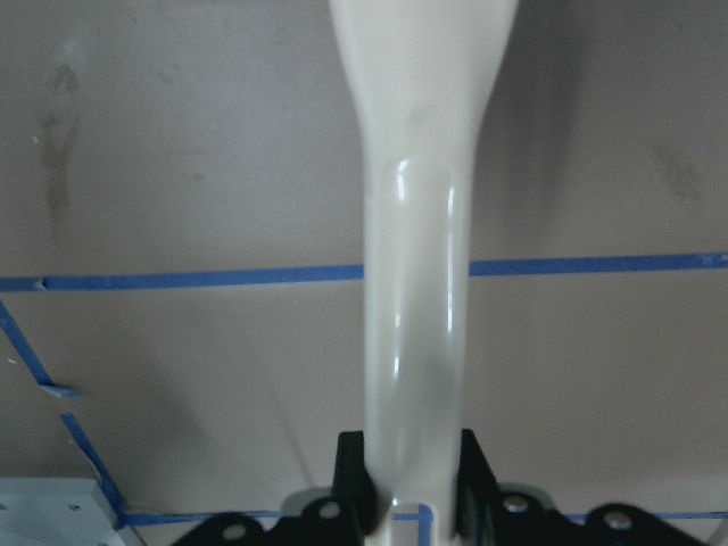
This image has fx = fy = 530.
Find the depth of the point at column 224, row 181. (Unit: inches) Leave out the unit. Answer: 9.8
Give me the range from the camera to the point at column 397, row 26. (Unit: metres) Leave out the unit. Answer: 0.109
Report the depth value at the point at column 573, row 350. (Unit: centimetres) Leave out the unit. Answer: 30.7
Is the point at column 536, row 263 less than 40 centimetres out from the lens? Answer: yes
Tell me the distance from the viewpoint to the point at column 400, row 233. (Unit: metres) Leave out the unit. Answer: 0.124
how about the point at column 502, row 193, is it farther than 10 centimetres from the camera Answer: yes
